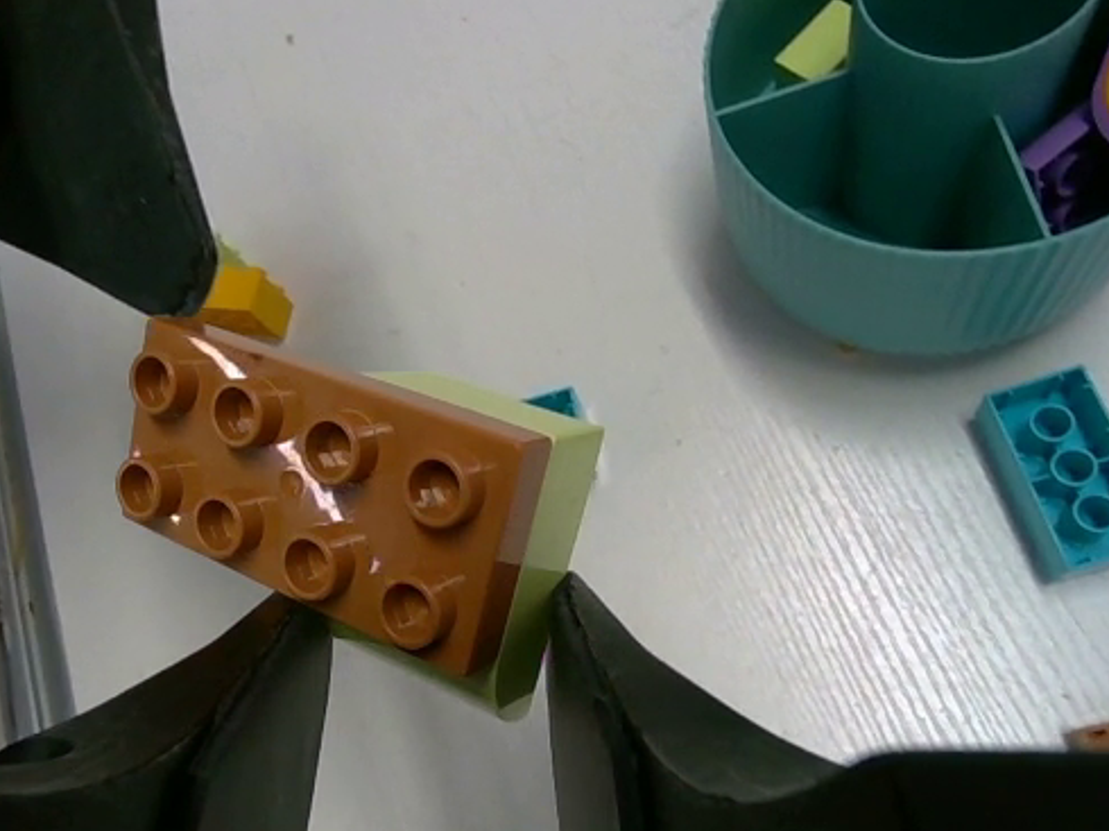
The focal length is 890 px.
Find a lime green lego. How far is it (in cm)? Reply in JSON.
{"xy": [818, 50], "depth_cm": 31.1}
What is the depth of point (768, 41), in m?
0.32
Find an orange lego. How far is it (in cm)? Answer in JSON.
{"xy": [374, 501], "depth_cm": 11.3}
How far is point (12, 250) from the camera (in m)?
0.50
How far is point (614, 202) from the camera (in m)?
0.39
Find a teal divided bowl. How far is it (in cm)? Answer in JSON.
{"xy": [881, 213], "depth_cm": 30.8}
